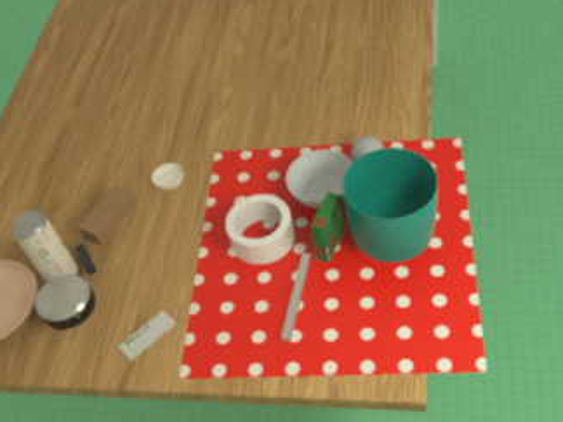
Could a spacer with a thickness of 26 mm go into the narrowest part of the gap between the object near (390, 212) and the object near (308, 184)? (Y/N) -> N
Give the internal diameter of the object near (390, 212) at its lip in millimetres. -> 136 mm
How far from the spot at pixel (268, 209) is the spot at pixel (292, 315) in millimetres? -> 195 mm
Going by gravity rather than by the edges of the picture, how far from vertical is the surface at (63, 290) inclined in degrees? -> 90 degrees
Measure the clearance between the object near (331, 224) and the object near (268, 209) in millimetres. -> 49 mm
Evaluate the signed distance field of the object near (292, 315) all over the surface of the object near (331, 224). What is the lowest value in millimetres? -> 11 mm
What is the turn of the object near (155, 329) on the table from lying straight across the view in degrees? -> 43 degrees
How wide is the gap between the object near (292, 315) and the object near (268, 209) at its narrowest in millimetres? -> 26 mm
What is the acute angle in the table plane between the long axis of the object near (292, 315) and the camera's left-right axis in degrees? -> 77 degrees
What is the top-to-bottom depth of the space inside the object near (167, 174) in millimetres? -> 12 mm
